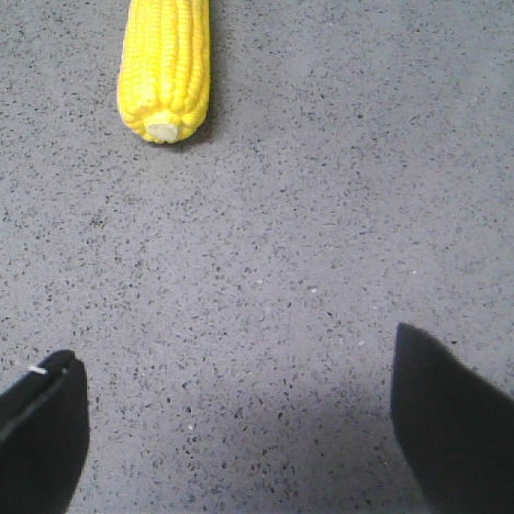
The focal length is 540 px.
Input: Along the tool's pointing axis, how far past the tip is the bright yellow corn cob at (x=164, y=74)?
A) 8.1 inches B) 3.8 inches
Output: A)
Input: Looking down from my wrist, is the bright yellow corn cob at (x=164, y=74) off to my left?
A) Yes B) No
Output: A)
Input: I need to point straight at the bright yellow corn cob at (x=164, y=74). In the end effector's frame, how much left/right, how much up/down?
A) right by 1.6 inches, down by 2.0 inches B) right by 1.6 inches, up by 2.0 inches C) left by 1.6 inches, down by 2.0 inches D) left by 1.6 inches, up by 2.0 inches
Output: D)
